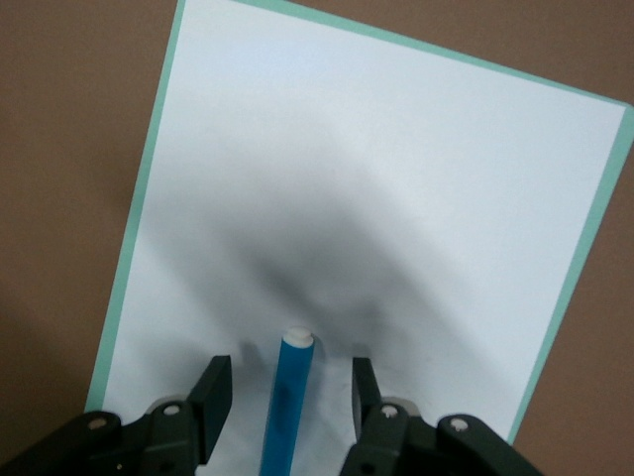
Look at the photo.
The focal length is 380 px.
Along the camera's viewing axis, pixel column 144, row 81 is 18.3 cm out.
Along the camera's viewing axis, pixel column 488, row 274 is 18.7 cm out.
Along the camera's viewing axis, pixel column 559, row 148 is 17.9 cm out.
